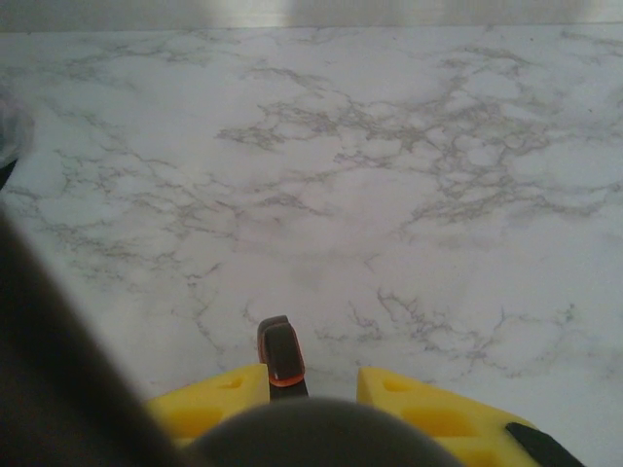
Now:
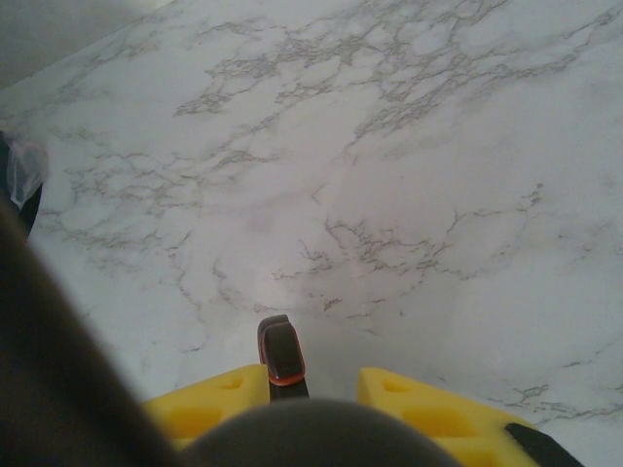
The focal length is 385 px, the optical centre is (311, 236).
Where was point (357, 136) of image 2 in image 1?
[414, 218]
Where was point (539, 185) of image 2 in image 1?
[572, 305]
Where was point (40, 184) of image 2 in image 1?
[18, 156]
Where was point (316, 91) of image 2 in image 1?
[376, 164]
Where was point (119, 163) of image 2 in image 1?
[136, 165]
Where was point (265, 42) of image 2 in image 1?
[327, 102]
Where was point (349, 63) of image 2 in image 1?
[410, 150]
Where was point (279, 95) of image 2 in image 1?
[338, 156]
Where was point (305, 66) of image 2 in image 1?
[366, 138]
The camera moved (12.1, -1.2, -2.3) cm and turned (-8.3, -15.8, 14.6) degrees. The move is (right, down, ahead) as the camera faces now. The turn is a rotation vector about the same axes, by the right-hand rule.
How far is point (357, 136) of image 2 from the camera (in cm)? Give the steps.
Same point in image 1: (414, 218)
Lens distortion: small
With the camera's turn undone = (414, 218) rotated by (8.3, 15.8, -14.6) degrees = (526, 112)
Disparity in x = 526 - 357 = 169 px
Pixels from centre = 526 - 311 = 215 px
Depth = (focal length · move right - pixels from centre · move ahead) / disparity = (385 · 12.1 - 215 · (-2.3)) / 169 = (4658.5 - (-494.5)) / 169 = 5153 / 169 = 30.5 cm
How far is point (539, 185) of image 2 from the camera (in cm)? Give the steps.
Same point in image 1: (572, 305)
Lens distortion: small
With the camera's turn undone = (572, 305) rotated by (8.3, 15.8, -14.6) degrees = (771, 157)
Disparity in x = 771 - 539 = 232 px
Pixels from centre = 771 - 311 = 460 px
Depth = (focal length · move right - pixels from centre · move ahead) / disparity = (385 · 12.1 - 460 · (-2.3)) / 232 = (4658.5 - (-1058)) / 232 = 5716.5 / 232 = 24.6 cm
